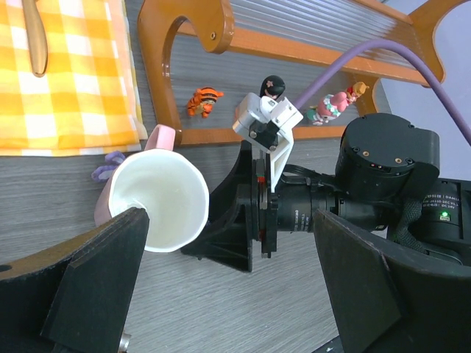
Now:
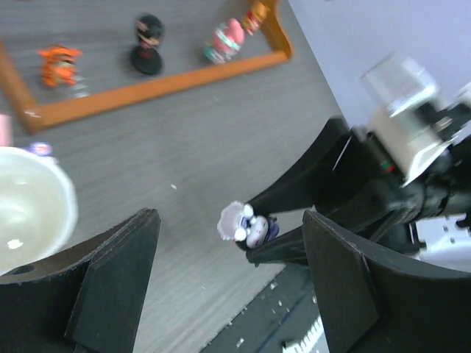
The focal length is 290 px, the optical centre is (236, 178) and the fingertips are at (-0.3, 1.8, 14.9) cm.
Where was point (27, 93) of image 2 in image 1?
[176, 118]
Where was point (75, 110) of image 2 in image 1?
[207, 138]
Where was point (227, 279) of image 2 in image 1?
[289, 324]
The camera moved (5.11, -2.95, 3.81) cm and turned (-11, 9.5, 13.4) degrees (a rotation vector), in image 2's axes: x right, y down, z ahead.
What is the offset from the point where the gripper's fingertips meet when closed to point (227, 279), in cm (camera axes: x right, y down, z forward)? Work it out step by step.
Match in image 1: (289, 324)
Lens distortion: small
Without the rotation = (289, 324) rotated by (11, -9.5, -13.4) degrees = (262, 248)
Parallax in x = 262 − 227 = 35 px
Pixels from centre = 262 − 236 = 26 px
Depth = (focal length × move right − pixels from centre × move ahead) / parallax = (290 × 5.11 − 26 × 3.81) / 35 = (1481.9 − 99.06) / 35 = 1382.84 / 35 = 39.5 cm
Right of the camera = (x − centre x) × depth / focal length = (227 − 236) × 39.5 / 290 = -1.2 cm
Down from the camera = (y − centre y) × depth / focal length = (279 − 178) × 39.5 / 290 = 13.8 cm
Offset = (right, down, depth) − fingertips = (-1.2, 13.8, 39.5) − (-0.3, 1.8, 14.9) = (-0.9, 12.0, 24.6) cm
Would the fingertips close on that exact spot? no
